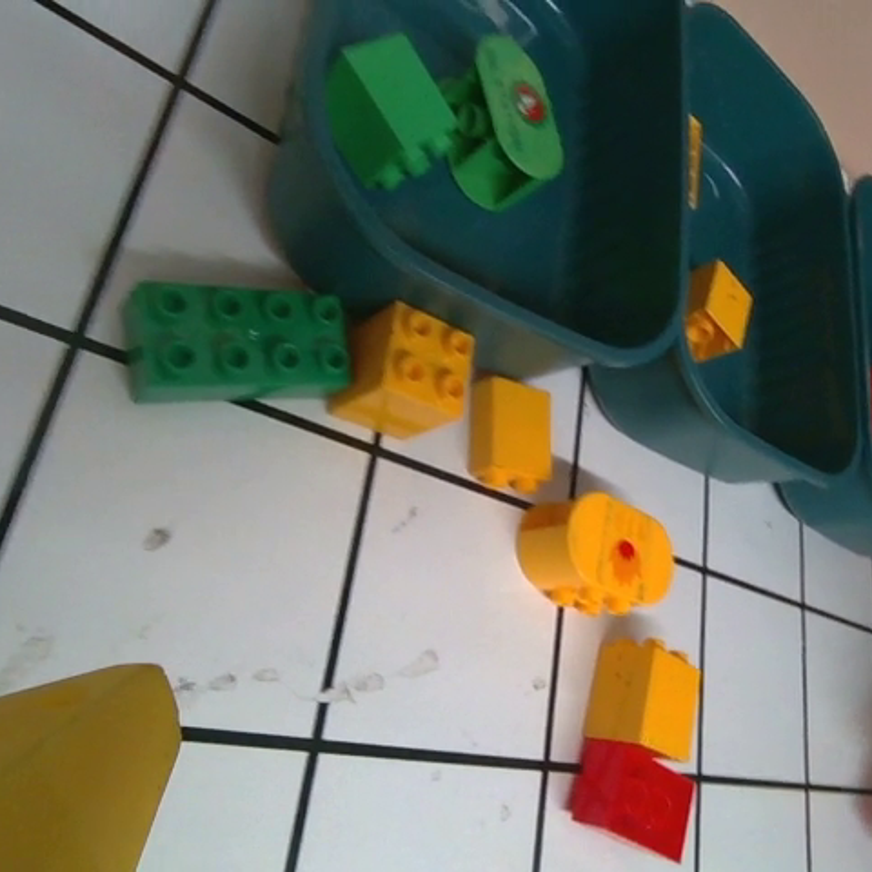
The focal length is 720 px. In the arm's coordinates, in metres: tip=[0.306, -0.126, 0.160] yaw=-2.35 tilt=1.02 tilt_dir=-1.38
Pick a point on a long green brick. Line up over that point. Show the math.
Long green brick: at (237, 340)
Spot straight below the gripper: (162, 684)
Error right in the image ~ 0.000 m
Error up in the image ~ 0.098 m
Image right, in the arm's axes = (cos(yaw), sin(yaw)) = (cos(-2.35), sin(-2.35)) = (-0.703, -0.711)
Image up, in the arm's axes = (-sin(yaw), cos(yaw)) = (0.711, -0.703)
Move = error right * image right + error up * image up = 0.000 * (-0.703, -0.711) + 0.098 * (0.711, -0.703) = (0.070, -0.069) m
Goal = tip + move = (0.306, -0.126) + (0.070, -0.069) = (0.376, -0.195) m
Distance to move = sqrt(0.070**2 + (-0.069)**2) = 0.098 m
Already lined up (within 0.02 m)? 0.098 >= 0.02, so no
